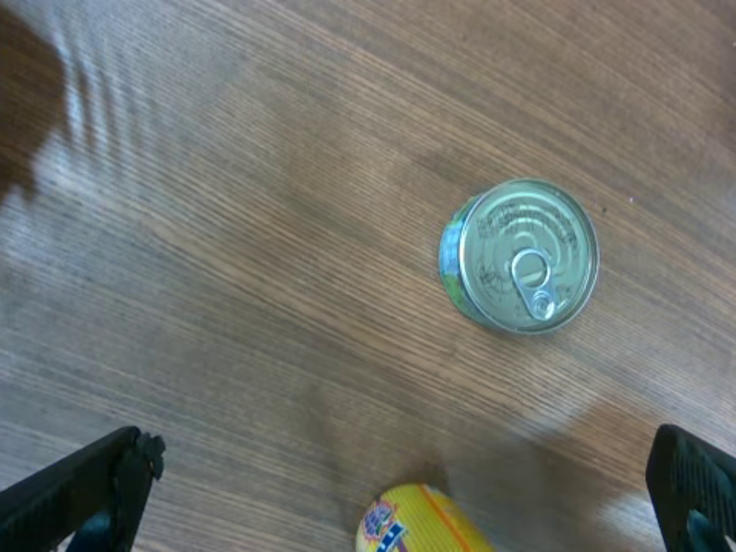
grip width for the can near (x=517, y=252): 3.2 in.
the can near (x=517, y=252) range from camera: 9.6 in.
